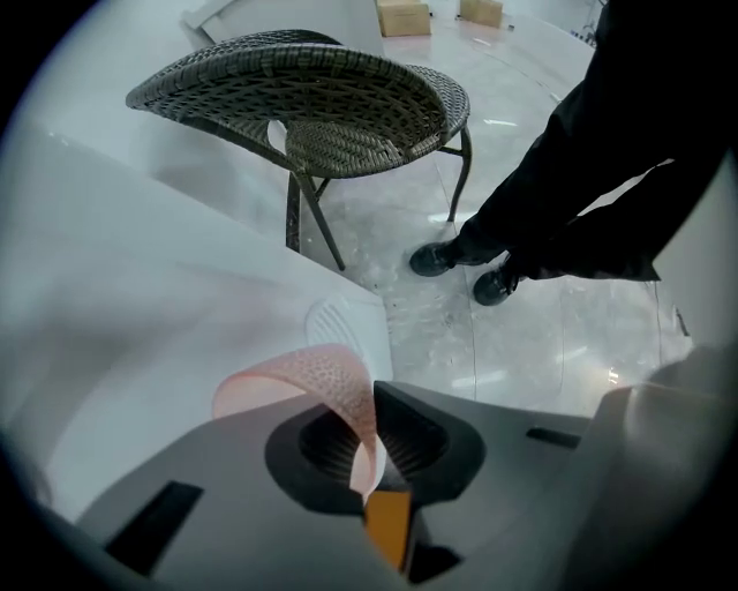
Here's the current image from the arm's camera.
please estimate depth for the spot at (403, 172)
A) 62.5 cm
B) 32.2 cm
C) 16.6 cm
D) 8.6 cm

A

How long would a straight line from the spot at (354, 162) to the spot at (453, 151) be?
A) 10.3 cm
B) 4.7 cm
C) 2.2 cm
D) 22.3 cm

D

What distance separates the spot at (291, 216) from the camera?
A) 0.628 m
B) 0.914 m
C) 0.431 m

A

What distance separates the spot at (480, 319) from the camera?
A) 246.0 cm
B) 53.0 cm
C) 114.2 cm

B

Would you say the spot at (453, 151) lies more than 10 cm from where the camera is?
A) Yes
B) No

A

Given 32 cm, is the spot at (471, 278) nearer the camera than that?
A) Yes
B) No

B

